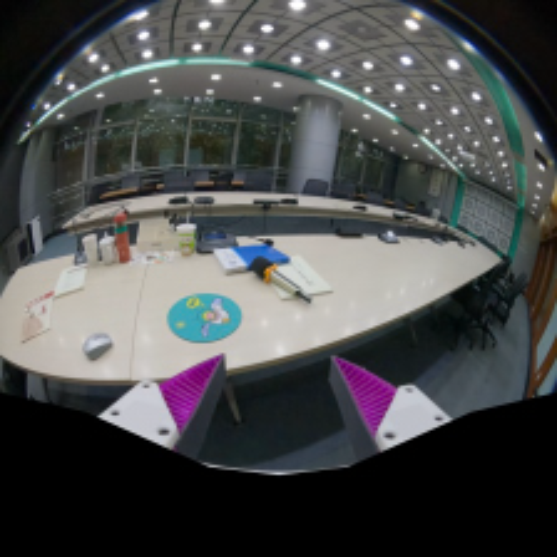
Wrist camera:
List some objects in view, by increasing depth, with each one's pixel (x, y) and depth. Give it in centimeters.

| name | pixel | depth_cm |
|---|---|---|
| round teal mouse pad | [197, 317] | 59.1 |
| red bottle | [120, 222] | 72.4 |
| white bottle | [108, 249] | 73.1 |
| white bottle | [185, 232] | 86.0 |
| white paper card | [297, 269] | 90.7 |
| blue folder | [247, 252] | 96.7 |
| black office chair | [175, 180] | 260.2 |
| black office chair | [222, 182] | 312.6 |
| black office chair | [133, 180] | 346.5 |
| black office chair | [259, 180] | 374.9 |
| black office chair | [312, 187] | 382.5 |
| black office chair | [376, 197] | 387.9 |
| black office chair | [341, 190] | 428.3 |
| black office chair | [200, 177] | 438.1 |

